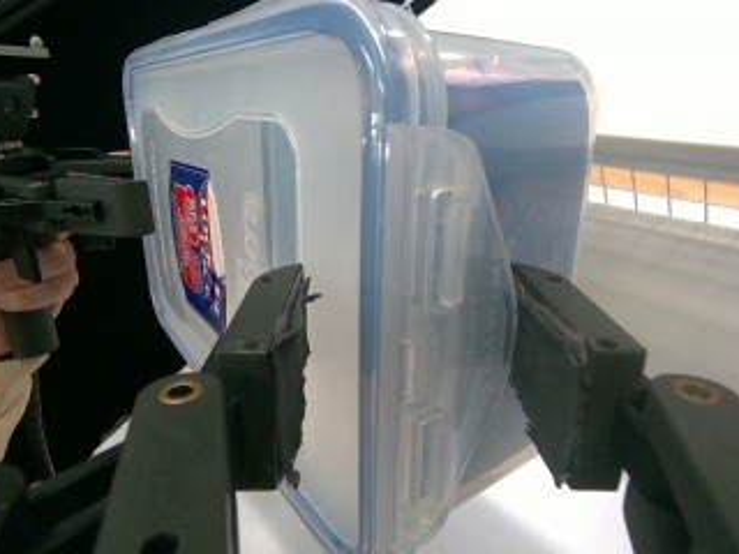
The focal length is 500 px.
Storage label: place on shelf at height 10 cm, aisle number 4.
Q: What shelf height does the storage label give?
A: 10 cm
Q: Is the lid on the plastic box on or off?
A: It's on
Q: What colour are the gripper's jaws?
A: The gripper's jaws are black.
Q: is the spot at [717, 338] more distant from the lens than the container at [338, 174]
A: yep
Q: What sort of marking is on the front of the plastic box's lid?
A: A printed sticker label
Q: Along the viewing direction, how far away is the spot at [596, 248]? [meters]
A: approx. 0.393 m
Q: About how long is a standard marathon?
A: About 42 kilometres
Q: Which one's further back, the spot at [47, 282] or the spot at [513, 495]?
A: the spot at [513, 495]
